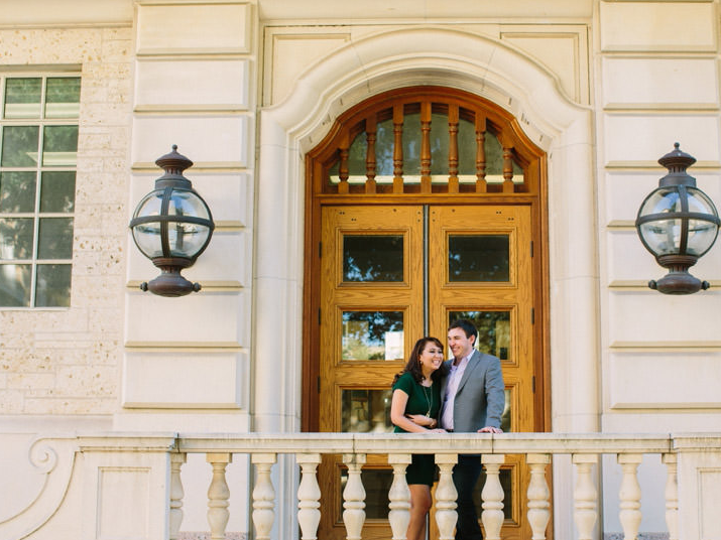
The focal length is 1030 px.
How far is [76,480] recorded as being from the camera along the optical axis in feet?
20.0

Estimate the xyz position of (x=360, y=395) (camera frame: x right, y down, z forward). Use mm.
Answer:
(1, 1002, 8272)

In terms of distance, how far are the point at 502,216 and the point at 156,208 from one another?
2785 mm

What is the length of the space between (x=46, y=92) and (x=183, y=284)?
7.90 feet

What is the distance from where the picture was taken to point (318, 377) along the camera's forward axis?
8.26 m

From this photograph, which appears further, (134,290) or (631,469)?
(134,290)

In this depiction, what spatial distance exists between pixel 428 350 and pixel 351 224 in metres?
1.93

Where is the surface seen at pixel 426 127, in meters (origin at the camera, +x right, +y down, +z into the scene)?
(0.54, -1.18, 8.54)

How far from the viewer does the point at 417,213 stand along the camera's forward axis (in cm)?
844

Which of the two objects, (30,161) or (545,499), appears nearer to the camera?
(545,499)

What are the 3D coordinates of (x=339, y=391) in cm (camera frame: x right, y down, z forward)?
(-17, 97, 827)

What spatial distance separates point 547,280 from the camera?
26.8 feet

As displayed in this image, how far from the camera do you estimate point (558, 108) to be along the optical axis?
8.04m

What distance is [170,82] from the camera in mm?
8133

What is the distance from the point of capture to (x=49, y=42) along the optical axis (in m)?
8.68

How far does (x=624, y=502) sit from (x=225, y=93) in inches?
169

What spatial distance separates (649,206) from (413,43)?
2301mm

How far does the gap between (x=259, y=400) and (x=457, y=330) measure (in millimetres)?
1769

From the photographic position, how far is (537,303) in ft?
26.9

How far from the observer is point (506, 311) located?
8.33m

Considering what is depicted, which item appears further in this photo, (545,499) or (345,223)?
(345,223)
